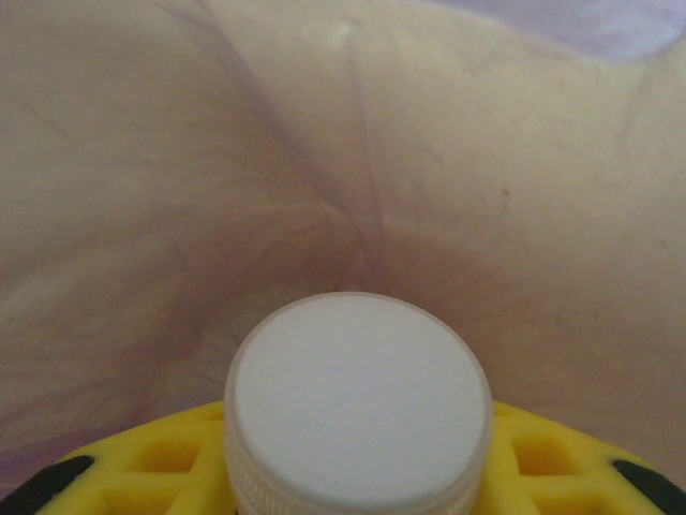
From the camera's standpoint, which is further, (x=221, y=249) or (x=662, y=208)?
(x=221, y=249)

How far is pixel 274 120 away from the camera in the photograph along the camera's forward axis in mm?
129

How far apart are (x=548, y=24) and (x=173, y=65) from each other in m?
0.09

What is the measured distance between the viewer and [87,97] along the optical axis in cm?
9.7

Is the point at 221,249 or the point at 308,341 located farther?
the point at 221,249

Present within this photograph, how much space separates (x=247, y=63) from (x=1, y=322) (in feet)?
0.35

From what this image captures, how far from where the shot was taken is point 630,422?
160 mm

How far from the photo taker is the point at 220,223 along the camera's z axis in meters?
0.18

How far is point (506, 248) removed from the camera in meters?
0.17

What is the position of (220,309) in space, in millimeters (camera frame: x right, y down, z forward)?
(-80, 34, 275)

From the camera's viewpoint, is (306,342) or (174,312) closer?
(306,342)

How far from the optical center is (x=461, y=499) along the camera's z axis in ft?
0.19

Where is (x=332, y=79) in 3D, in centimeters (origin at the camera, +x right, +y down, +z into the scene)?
(-0.3, -4.9, 11.6)

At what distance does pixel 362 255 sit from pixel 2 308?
162 mm

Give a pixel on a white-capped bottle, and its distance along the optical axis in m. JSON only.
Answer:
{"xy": [357, 397], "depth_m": 0.061}

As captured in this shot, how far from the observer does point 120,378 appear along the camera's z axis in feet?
0.72

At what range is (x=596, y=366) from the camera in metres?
0.17

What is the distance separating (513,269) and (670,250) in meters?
0.07
